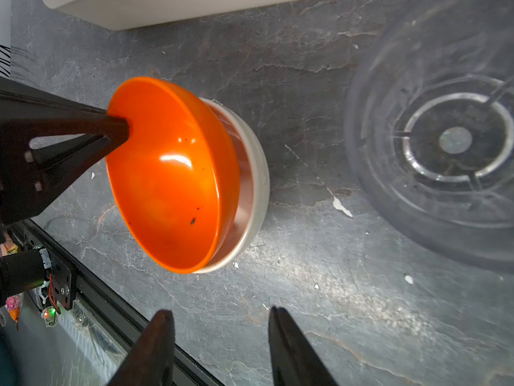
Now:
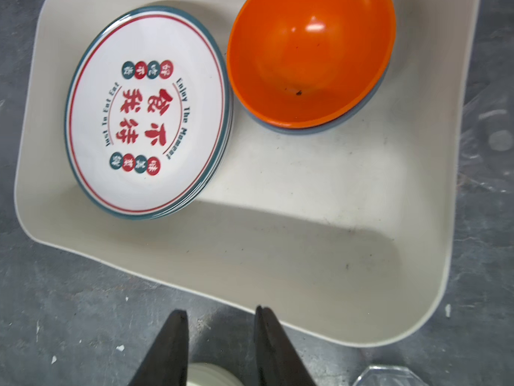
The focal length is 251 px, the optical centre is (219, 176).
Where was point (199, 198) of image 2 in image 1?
out of view
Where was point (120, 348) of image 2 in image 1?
hidden
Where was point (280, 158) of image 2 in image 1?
out of view
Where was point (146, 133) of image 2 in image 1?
out of view
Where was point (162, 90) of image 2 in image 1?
out of view
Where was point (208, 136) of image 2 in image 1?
out of view
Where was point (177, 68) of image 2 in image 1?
out of view
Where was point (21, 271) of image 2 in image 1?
hidden
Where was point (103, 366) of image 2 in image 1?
hidden
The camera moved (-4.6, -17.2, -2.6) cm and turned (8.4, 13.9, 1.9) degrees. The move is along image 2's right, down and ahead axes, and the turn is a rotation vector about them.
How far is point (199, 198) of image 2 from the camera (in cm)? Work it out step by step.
In image 1: out of view, so can't triangulate
Estimated depth: about 26.6 cm
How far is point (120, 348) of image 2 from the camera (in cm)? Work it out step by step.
In image 1: hidden, so can't triangulate
Estimated depth: about 29.4 cm
